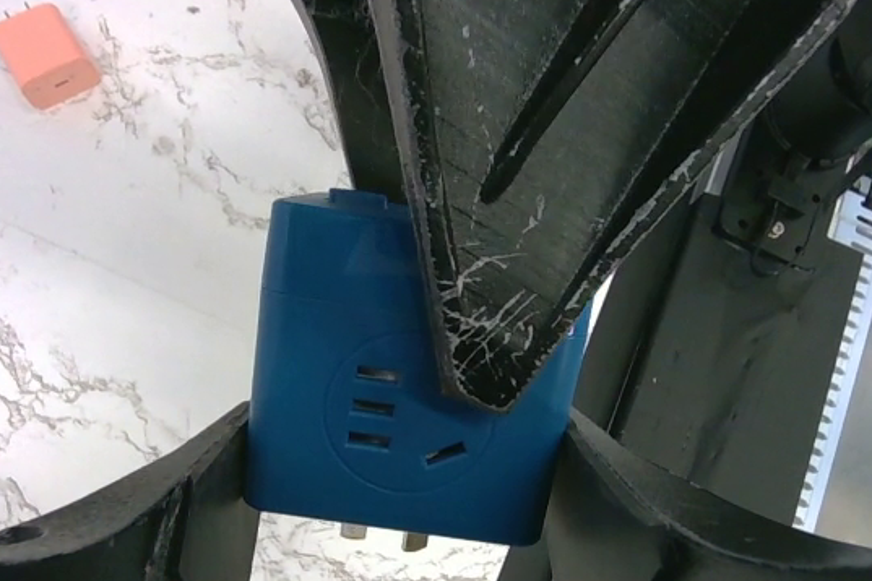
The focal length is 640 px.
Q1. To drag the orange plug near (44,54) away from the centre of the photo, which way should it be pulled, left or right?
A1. left

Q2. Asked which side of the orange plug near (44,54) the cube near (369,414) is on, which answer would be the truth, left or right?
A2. right

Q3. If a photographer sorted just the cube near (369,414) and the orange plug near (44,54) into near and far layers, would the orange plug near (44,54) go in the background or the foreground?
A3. the background

